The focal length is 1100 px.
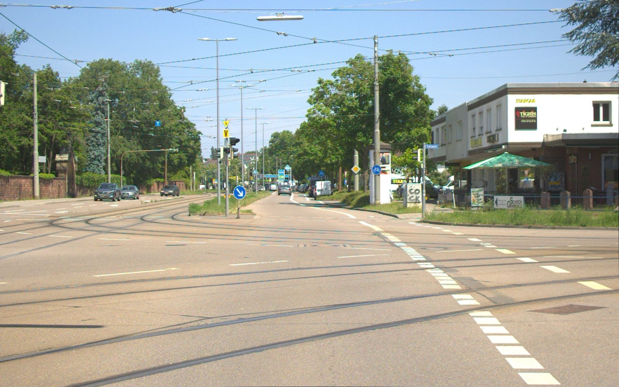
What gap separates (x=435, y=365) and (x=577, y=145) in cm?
5035

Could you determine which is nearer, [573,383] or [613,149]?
[573,383]

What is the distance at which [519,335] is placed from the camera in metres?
11.1

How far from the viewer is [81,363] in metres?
9.33

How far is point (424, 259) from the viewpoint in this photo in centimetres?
2211

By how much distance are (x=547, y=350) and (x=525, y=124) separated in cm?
5278

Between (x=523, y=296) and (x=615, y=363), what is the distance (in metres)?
5.47

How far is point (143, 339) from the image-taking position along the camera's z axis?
11.0 meters

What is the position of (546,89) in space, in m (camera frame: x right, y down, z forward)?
(13.37, -5.57, 61.79)

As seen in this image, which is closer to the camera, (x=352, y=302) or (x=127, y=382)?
(x=127, y=382)

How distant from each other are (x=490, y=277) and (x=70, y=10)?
38.5ft

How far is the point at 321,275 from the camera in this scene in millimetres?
18462

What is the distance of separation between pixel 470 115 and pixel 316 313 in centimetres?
6632

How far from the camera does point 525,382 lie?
858cm

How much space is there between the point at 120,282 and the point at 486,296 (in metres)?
5.76

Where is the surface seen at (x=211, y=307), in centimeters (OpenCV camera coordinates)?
(-118, 144, 1356)

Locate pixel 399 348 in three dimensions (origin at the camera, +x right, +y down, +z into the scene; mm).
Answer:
(859, 1471, 10304)

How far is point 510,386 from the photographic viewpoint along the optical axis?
845 cm

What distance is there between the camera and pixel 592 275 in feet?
59.6

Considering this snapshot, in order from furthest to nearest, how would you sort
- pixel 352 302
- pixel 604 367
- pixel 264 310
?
1. pixel 352 302
2. pixel 264 310
3. pixel 604 367

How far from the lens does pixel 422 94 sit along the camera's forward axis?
76149mm

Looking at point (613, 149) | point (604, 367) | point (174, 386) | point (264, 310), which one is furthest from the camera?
point (613, 149)

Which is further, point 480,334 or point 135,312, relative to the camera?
point 135,312
